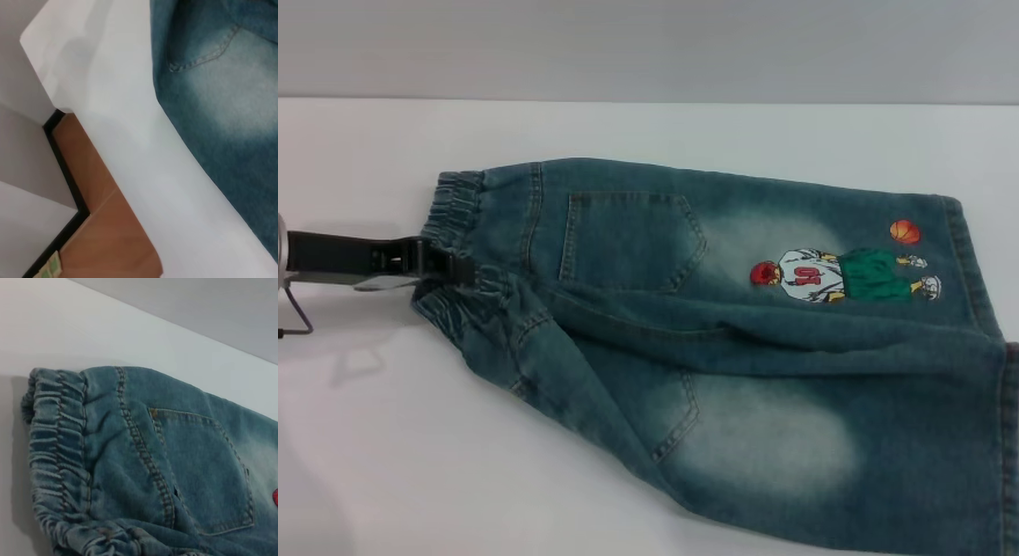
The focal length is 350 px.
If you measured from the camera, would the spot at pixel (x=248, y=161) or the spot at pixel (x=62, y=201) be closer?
The spot at pixel (x=248, y=161)

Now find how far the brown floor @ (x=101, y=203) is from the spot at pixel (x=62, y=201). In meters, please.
Approx. 0.16 m

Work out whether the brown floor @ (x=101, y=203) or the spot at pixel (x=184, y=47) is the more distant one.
The brown floor @ (x=101, y=203)

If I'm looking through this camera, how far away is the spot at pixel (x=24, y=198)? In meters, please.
Approx. 1.35 m

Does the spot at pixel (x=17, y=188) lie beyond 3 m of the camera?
No

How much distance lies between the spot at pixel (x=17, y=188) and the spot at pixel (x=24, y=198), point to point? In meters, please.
Approx. 0.06 m

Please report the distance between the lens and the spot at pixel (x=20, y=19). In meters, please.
Approx. 1.57 m

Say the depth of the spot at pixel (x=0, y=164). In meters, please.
Approx. 1.36 m

